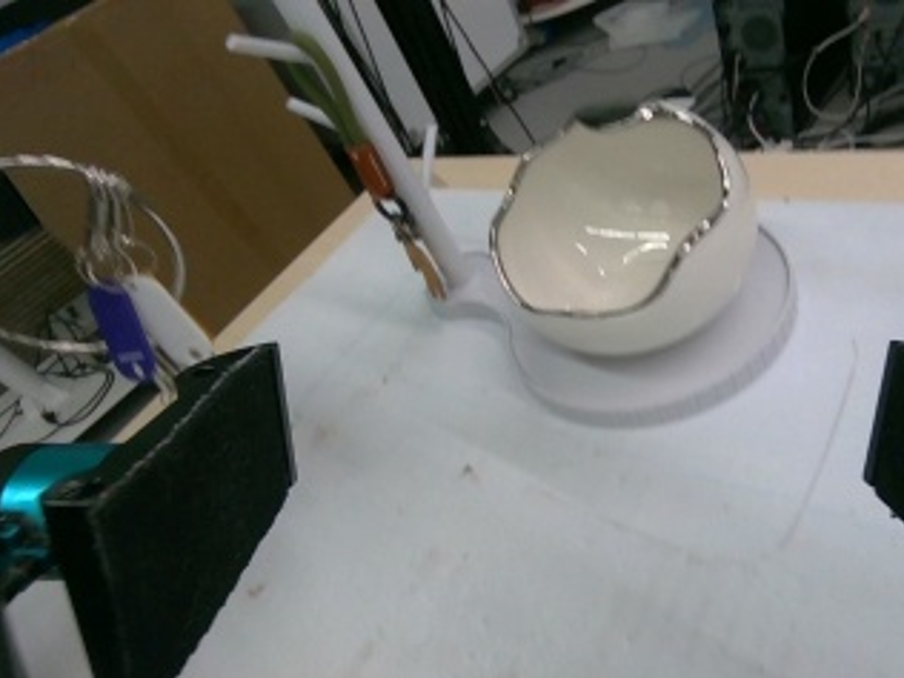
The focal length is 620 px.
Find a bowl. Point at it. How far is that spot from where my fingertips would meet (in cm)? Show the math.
Where the fingertips would meet: pixel (561, 378), depth ≈ 11.2 cm
Bowl: pixel (625, 224), depth ≈ 37.0 cm
Forward = object depth - fingertip depth = 37.0 - 11.2 = 25.8 cm
Right of the fingertips ≈ 5.8 cm
Down from the fingertips ≈ -7.6 cm
Straight-line distance = √(forward² + right² + down²) = √(25.8² + 5.8² + (-7.6)²) = 27.5 cm
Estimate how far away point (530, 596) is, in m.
0.281
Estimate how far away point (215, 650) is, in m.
0.330
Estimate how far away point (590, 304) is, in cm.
37.2
